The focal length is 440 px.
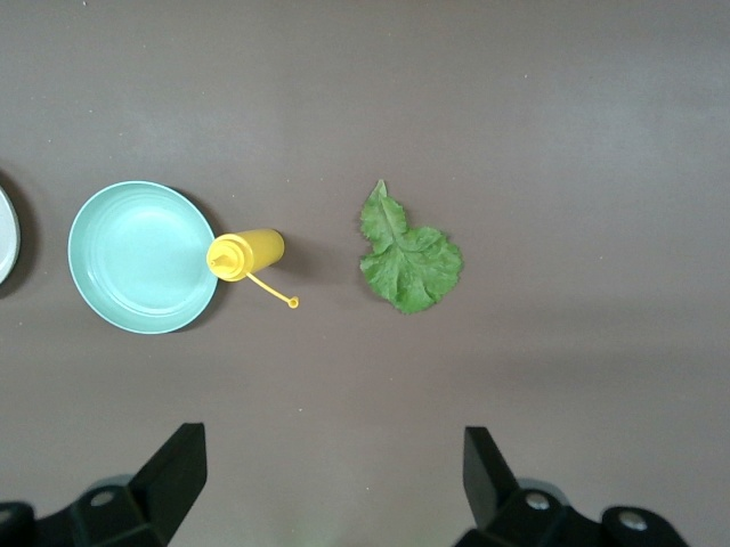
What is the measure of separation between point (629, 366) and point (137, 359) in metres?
0.668

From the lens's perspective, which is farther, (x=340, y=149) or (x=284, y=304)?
(x=284, y=304)

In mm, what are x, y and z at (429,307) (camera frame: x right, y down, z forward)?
(80, 41, 578)

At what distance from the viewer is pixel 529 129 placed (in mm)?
537

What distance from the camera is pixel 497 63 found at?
1.726 ft

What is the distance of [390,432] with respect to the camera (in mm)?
612

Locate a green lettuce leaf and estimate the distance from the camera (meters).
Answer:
(408, 256), 0.563 meters

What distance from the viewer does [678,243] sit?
550mm

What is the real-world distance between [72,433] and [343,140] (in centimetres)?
57.1

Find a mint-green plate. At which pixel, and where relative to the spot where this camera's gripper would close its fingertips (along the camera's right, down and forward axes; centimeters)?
[143, 256], offset (-28.7, -8.4, 41.8)

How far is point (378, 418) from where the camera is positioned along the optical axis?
60.9 cm

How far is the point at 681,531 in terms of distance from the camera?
0.615m

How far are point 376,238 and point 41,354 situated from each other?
1.648ft

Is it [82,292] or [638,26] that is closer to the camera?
[638,26]

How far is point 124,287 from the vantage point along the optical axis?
1.931ft

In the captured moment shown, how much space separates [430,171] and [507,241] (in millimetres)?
131

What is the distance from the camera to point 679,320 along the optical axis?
566 mm

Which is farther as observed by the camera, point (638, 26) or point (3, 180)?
point (3, 180)

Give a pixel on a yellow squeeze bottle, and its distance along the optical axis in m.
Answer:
(245, 253), 0.432 m

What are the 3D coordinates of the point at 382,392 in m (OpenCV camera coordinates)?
(0.020, 0.160, 0.603)
